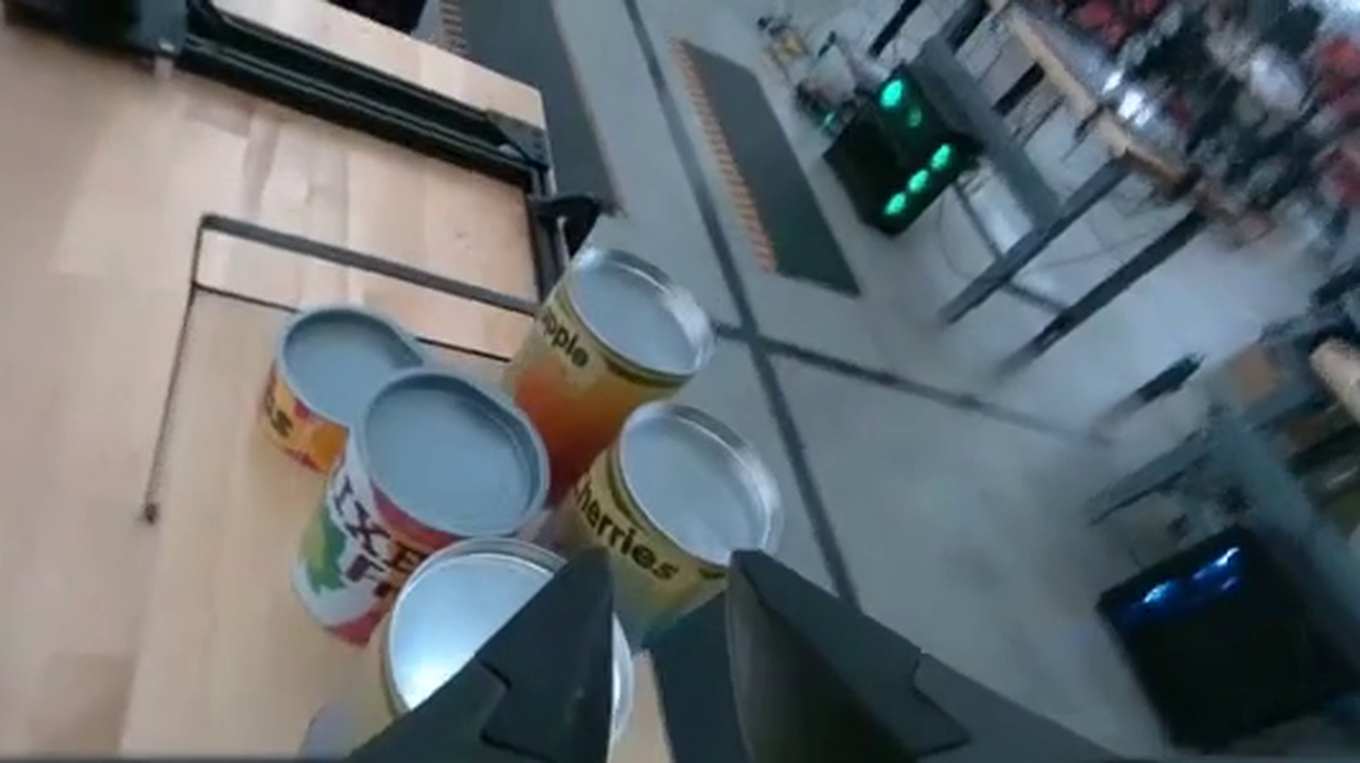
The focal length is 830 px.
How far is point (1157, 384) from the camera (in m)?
3.980
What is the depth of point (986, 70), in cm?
346.0
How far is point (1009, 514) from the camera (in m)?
2.705
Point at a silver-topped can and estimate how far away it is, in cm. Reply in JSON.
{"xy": [672, 501], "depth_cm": 27.7}
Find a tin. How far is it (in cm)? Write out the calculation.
Location: (348, 348)
Opposite edges: (272, 436), (379, 316)
Apparent span = sqrt((379 - 272)^2 + (436 - 316)^2) = 161 px
Real span: about 6.8 cm
Depth = focal length * real span / apparent span = 830 * 6.8 / 161 = 35.1 cm
